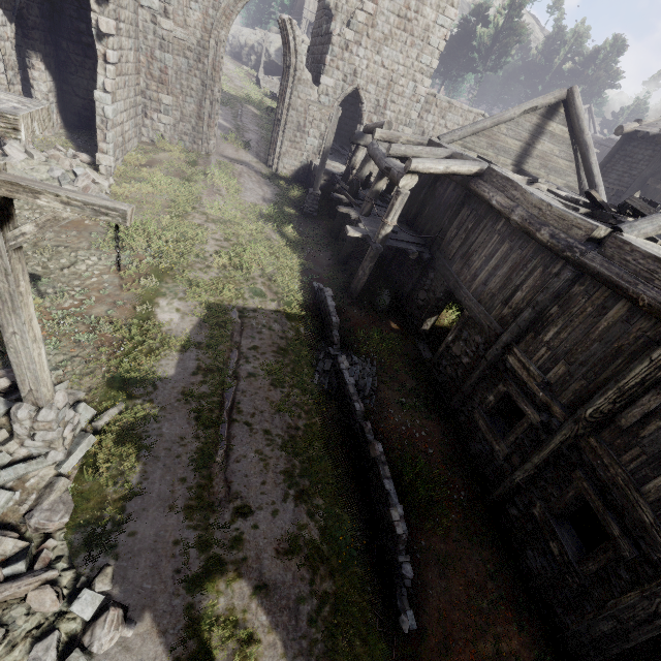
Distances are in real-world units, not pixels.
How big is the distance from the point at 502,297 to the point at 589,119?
197 ft

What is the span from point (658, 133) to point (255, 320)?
23013 mm

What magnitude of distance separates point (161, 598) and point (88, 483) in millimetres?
2260

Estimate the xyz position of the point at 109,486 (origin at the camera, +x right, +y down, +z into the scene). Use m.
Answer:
(-3.73, 2.64, 5.59)

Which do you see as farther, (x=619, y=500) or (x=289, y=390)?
(x=289, y=390)

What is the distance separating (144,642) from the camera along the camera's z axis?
4406mm

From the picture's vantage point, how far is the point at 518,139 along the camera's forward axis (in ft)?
46.7

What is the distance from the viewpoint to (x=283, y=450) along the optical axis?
700cm

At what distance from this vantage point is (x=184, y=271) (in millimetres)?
10508

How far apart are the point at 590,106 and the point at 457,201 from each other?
183ft

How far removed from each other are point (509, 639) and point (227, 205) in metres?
15.5

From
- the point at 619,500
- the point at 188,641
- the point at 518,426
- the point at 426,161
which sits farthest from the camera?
the point at 426,161

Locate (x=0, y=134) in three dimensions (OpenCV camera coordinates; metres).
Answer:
(-1.65, -0.98, 1.66)

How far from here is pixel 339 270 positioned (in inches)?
547

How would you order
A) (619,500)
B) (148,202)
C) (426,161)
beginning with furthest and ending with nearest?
(148,202)
(426,161)
(619,500)

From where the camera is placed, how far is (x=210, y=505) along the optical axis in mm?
5902

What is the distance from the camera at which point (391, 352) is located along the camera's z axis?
36.0 ft

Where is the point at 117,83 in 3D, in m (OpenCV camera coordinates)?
(-8.22, -9.53, 12.73)

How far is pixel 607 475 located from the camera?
5770 millimetres

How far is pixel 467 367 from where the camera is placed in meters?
9.27

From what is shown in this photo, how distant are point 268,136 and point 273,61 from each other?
29162 mm

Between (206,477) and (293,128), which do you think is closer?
(206,477)

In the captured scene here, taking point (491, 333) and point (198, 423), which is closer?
point (198, 423)
